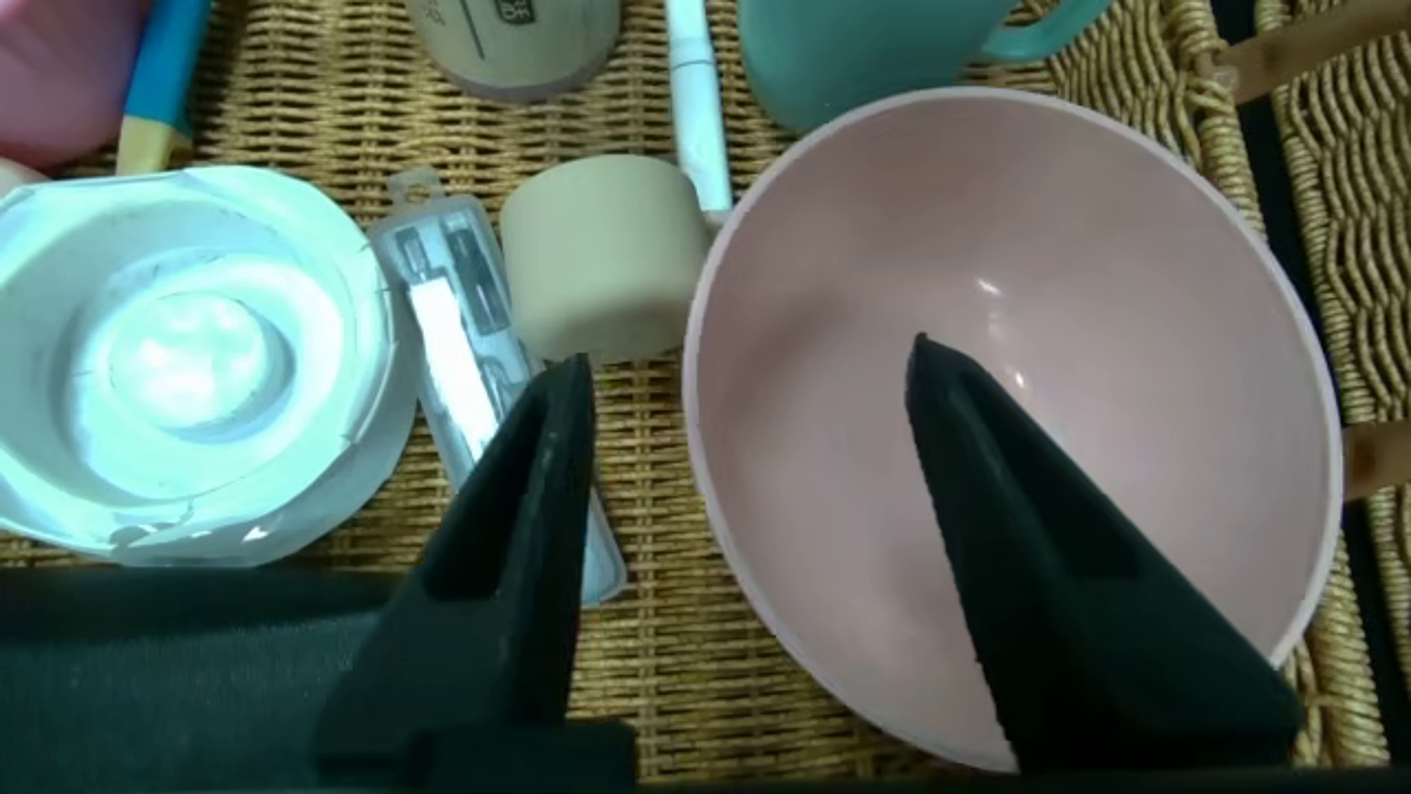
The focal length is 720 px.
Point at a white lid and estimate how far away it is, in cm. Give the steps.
Pixel: (199, 312)
Endpoints: (207, 168), (207, 561)
Apparent span = 561 - 168 = 393 px
True span ≈ 10.0 cm
Distance from the camera = focal length * true span / apparent span = 720 * 10.0 / 393 = 18.3 cm
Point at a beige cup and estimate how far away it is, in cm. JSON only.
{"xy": [605, 232], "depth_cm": 17.6}
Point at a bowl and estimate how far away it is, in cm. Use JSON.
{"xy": [977, 219], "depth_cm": 19.7}
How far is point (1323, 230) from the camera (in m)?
0.25
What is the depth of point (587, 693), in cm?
20.0
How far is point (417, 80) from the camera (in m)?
0.23
